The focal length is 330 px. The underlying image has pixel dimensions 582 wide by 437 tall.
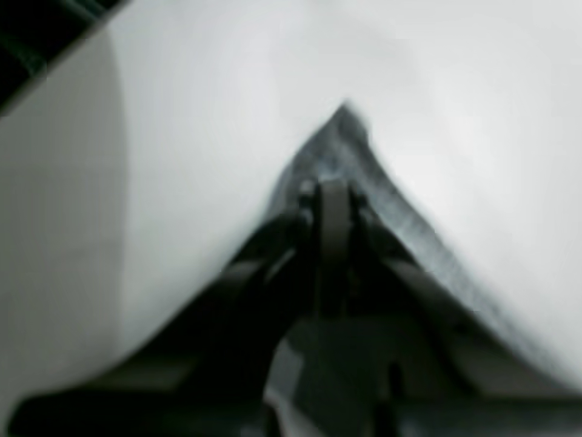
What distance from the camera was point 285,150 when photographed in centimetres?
20.2

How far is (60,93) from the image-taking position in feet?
0.686

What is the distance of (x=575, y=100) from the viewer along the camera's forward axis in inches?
8.55

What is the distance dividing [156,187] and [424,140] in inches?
6.49

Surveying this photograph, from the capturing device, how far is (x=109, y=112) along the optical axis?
0.678ft

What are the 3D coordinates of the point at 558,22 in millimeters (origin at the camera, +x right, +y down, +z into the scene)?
(209, -153, 236)

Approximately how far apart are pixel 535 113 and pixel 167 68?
0.247m

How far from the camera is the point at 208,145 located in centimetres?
20.2

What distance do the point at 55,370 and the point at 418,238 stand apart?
19.8 centimetres

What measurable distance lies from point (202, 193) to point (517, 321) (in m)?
0.195

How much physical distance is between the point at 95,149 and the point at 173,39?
8.6 centimetres

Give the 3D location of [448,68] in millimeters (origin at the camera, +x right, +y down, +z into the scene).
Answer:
(110, -105, 221)

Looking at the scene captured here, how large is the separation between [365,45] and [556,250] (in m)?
0.183

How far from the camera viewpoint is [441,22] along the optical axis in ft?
0.758

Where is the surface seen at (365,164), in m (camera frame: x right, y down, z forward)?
(0.046, -0.033, 0.197)

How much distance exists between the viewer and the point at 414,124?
0.209m

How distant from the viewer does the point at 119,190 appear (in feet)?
0.638

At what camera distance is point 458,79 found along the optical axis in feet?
0.718
